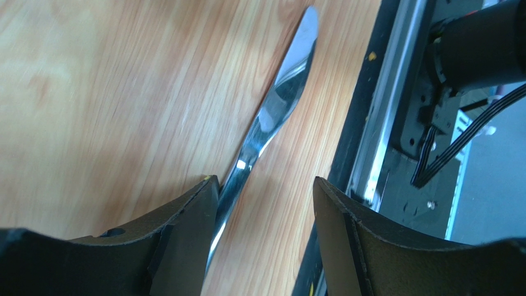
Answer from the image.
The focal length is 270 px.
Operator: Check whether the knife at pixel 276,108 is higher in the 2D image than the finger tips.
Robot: Yes.
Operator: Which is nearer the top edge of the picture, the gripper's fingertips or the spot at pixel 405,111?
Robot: The spot at pixel 405,111.
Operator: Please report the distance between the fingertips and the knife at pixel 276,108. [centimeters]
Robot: About 5.2 cm.
